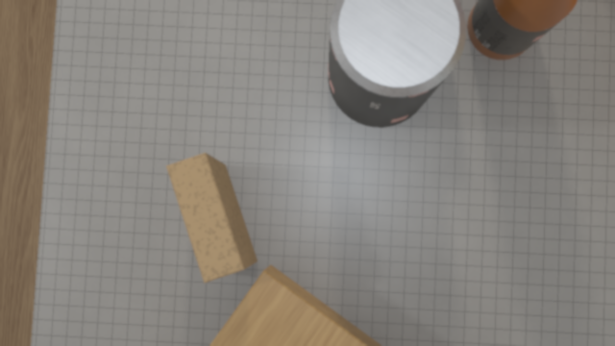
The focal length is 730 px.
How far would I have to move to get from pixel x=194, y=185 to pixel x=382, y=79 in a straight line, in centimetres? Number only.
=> 11.4
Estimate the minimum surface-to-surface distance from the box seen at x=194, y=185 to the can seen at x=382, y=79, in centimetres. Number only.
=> 8.1
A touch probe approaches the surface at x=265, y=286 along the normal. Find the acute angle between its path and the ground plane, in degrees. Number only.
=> 90
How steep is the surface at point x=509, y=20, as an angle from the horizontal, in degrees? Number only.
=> 89
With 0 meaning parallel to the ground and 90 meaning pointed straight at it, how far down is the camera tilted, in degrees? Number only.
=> 86
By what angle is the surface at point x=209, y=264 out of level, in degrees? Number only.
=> 0
